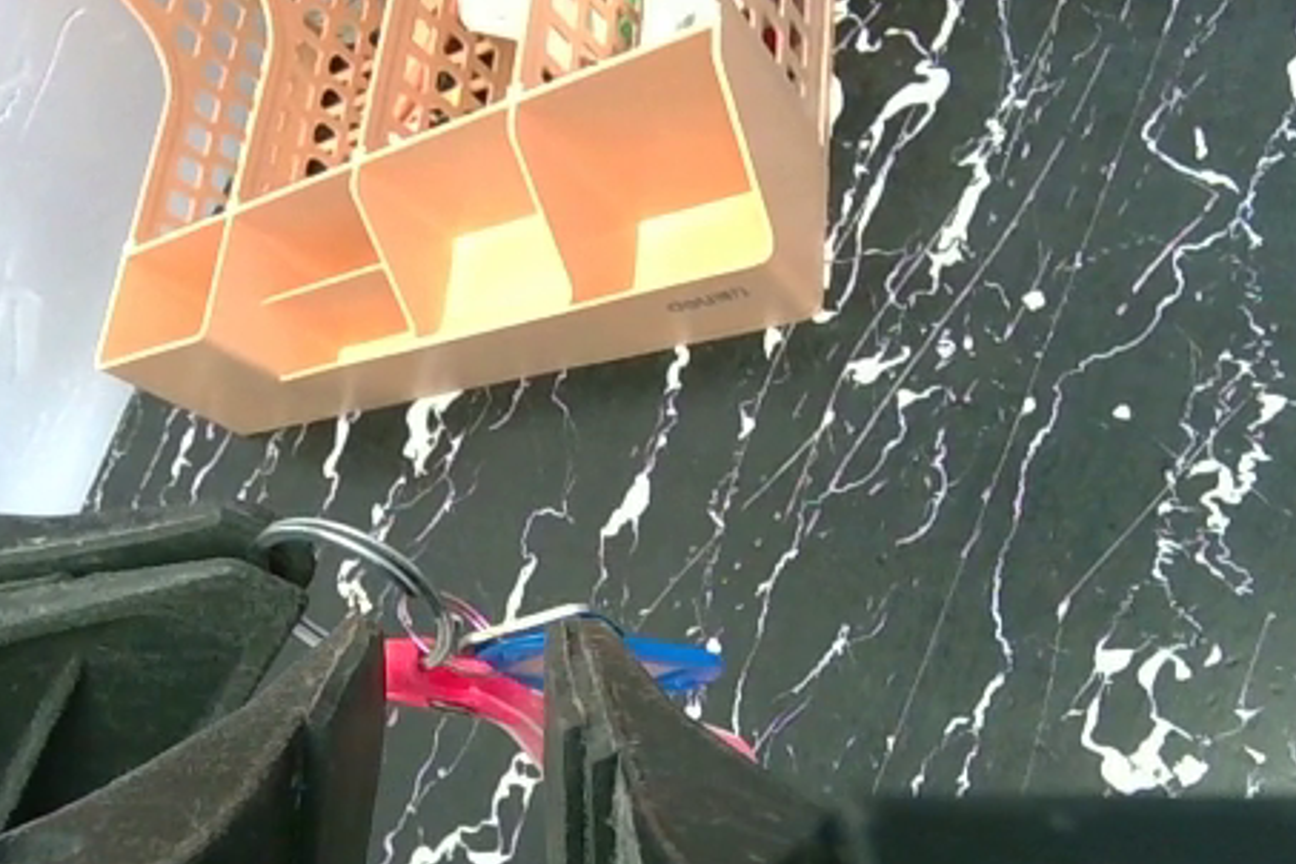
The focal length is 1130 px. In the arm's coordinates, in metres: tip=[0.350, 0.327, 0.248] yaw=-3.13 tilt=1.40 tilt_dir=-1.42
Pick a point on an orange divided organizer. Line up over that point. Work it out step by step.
Orange divided organizer: pixel (401, 207)
Where the gripper would land: (510, 658)
Gap right in the picture ≈ -0.162 m
Gap up in the picture ≈ 0.269 m
Picture right, in the arm's axes = (cos(yaw), sin(yaw)) = (cos(-3.13), sin(-3.13)) = (-1.000, -0.012)
Picture up, in the arm's axes = (-sin(yaw), cos(yaw)) = (0.012, -1.000)
Move = gap right × picture right + gap up × picture up = -0.162 × (-1.000, -0.012) + 0.269 × (0.012, -1.000) = (0.165, -0.267) m
Target = tip + move = (0.350, 0.327) + (0.165, -0.267) = (0.515, 0.060) m
Length of the move = √(0.165² + (-0.267)²) = 0.314 m
Lined up already (within 0.02 m)? 0.314 ≥ 0.02, so no
